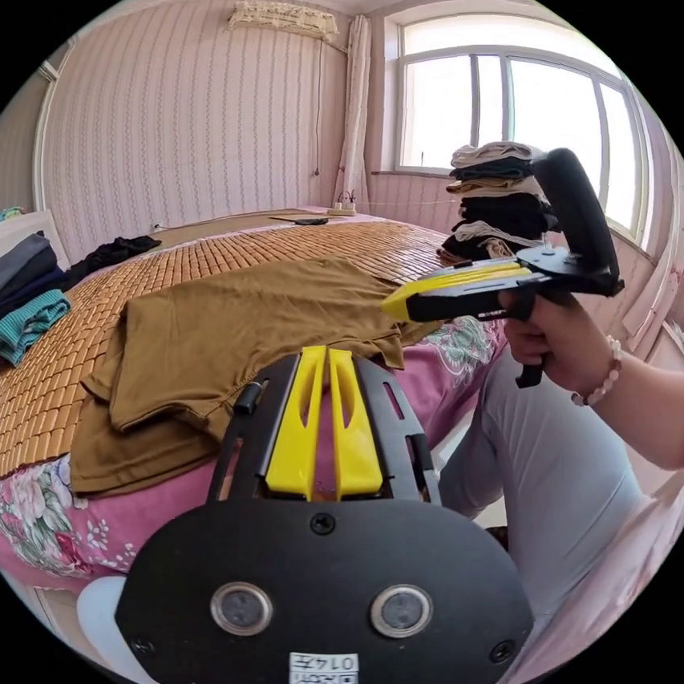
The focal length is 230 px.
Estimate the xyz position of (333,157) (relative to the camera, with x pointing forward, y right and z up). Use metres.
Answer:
(1.974, -0.073, 2.001)

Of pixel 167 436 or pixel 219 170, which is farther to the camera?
pixel 219 170

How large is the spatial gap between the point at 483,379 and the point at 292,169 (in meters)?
2.448

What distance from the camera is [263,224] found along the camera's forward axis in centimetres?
112.6

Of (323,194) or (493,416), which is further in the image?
(323,194)

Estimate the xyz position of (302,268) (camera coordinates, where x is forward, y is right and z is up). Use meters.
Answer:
(0.442, -0.079, 0.151)

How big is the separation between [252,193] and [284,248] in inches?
67.66

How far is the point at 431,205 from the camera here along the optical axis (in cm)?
165.2

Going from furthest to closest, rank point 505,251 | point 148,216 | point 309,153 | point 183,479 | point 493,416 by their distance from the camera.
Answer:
1. point 309,153
2. point 148,216
3. point 505,251
4. point 493,416
5. point 183,479

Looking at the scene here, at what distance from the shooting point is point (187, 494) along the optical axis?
13.0 centimetres

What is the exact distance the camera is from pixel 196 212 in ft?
5.168

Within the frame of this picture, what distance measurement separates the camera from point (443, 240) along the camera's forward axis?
38.44 inches

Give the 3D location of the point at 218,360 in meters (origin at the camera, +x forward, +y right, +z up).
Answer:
(0.235, -0.142, -0.021)

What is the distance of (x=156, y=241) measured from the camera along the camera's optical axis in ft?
2.979

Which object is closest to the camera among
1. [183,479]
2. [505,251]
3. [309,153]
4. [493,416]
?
[183,479]

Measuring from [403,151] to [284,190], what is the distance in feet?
4.242

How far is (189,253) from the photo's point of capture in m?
0.688

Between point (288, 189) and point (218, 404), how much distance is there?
95.41 inches

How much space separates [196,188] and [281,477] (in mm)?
2345

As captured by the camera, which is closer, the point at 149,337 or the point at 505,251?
the point at 149,337

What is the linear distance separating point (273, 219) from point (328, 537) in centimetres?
161.7

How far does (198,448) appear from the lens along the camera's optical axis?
15.4 centimetres

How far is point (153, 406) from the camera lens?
16.9 cm
